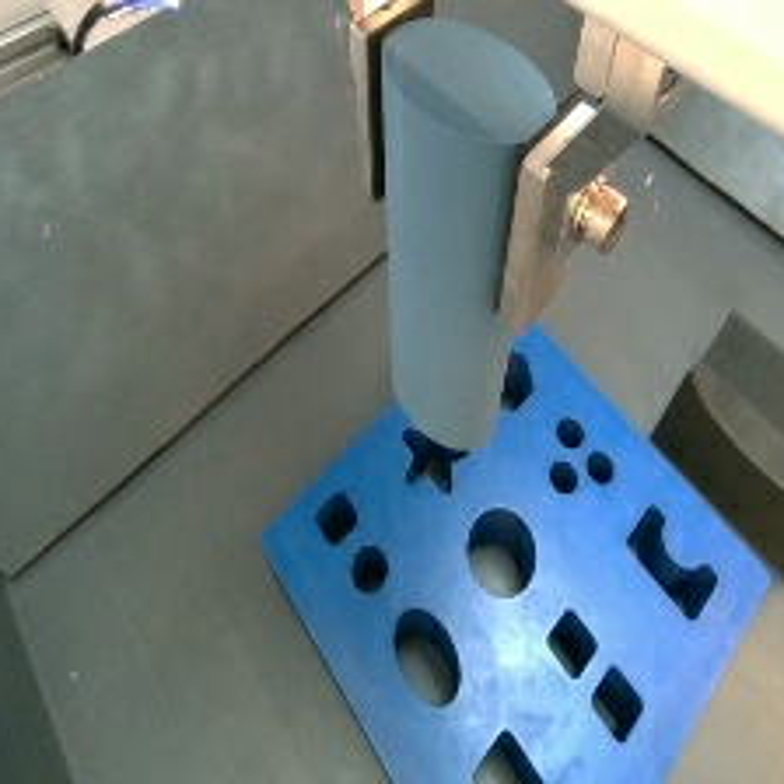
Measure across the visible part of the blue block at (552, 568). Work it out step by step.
Real size ≈ 22.4 cm
Edges: (373, 736), (664, 464)
Size in pixels = √((664 - 373)² + (736 - 464)²) = 398 px
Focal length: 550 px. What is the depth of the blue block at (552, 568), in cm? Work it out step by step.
Distance from the camera = focal length · real size / size in pixels = 550 · 22.4 / 398 = 31.0 cm
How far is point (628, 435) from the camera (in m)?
0.374
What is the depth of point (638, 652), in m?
0.313
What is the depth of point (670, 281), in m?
0.500
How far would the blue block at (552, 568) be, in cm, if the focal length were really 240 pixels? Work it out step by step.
Distance from the camera = focal length · real size / size in pixels = 240 · 22.4 / 398 = 13.5 cm
